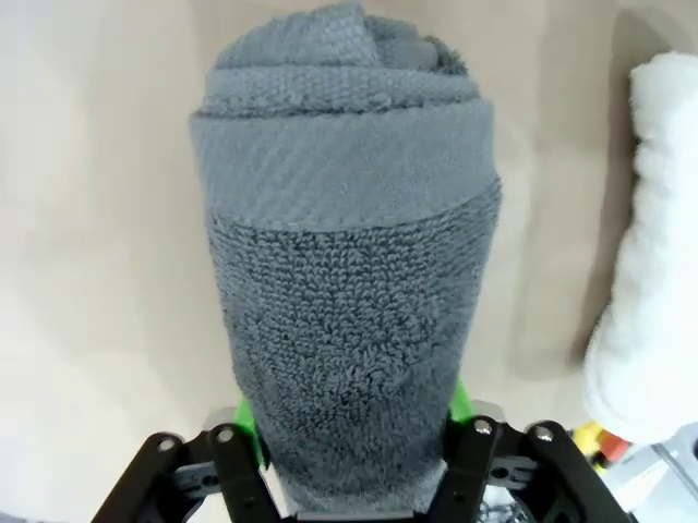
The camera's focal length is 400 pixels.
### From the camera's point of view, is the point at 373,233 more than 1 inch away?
Yes.

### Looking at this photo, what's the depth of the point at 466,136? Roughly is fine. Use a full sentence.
In this image, the depth of the point at 466,136 is roughly 7 centimeters.

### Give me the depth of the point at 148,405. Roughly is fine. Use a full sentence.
Looking through the camera, the point at 148,405 is about 17 centimeters away.

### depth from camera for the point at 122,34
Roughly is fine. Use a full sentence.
The camera is separated from the point at 122,34 by 10 centimeters.

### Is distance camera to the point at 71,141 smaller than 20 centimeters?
Yes.

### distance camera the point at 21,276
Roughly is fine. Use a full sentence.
The range from the camera to the point at 21,276 is 13 centimeters.

